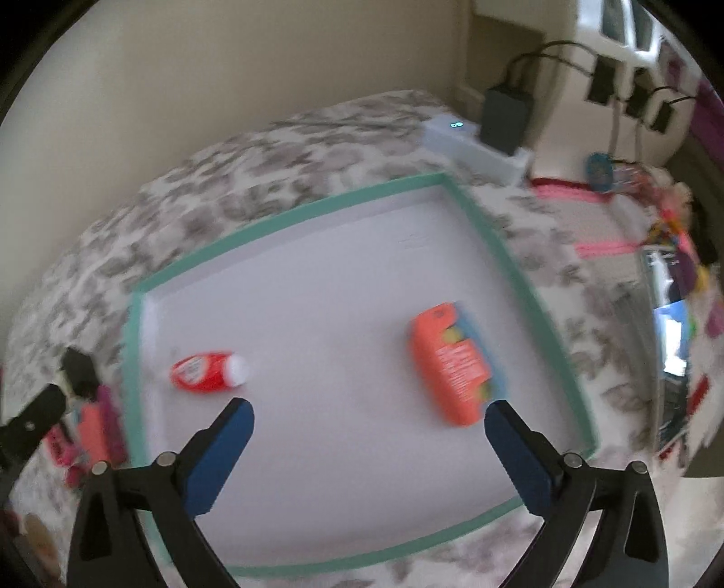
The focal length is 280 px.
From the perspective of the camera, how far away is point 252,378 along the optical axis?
6.84 inches

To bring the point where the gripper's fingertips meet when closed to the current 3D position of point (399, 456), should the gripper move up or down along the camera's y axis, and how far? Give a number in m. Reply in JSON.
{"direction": "down", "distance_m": 0.044}

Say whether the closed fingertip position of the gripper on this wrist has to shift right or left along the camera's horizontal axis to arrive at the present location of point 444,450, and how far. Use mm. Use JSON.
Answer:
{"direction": "right", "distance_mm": 45}

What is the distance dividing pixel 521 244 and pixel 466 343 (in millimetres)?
117

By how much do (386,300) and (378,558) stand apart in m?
0.16

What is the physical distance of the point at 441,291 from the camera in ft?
0.61

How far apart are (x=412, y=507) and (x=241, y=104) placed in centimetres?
52.8

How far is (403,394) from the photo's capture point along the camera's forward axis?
0.534 feet

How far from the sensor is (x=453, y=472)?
5.55 inches

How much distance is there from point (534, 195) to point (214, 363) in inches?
12.46

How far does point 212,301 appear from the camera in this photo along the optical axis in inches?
7.92

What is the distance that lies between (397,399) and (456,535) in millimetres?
89

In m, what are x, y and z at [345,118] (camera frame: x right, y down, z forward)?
(-0.029, -0.270, 0.303)

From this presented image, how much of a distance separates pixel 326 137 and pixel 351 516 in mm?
370

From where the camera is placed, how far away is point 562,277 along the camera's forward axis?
186 millimetres

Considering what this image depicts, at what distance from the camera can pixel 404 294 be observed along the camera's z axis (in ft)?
0.62

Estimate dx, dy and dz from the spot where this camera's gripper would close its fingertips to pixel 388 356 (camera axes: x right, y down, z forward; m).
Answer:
(0.012, -0.013, 0.044)

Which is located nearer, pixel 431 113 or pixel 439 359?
pixel 439 359

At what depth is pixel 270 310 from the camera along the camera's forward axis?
0.632ft

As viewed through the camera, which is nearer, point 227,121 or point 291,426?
point 291,426

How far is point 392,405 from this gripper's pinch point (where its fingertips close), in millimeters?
38

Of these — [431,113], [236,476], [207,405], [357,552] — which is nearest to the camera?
[357,552]

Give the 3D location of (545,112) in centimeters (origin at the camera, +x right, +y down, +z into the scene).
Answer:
(17.7, -20.5, 17.6)

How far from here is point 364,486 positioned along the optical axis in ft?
0.47

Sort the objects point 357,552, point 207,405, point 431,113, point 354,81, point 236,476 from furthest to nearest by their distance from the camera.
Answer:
point 354,81, point 431,113, point 207,405, point 236,476, point 357,552

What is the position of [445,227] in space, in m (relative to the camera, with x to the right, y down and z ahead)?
(0.063, -0.073, 0.209)

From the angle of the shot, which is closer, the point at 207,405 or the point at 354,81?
the point at 207,405
